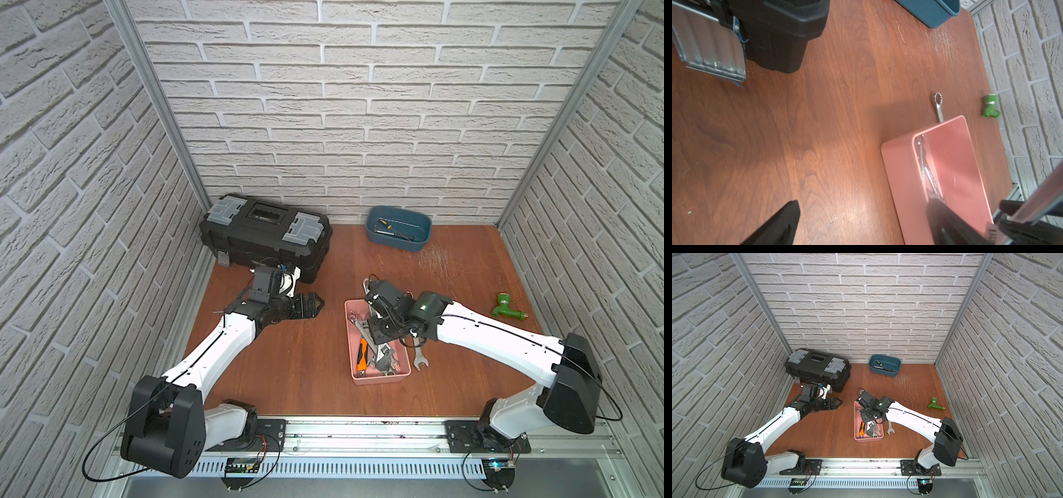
The separation between the fingertips and the box at pixel (900, 180) measures 140 mm.
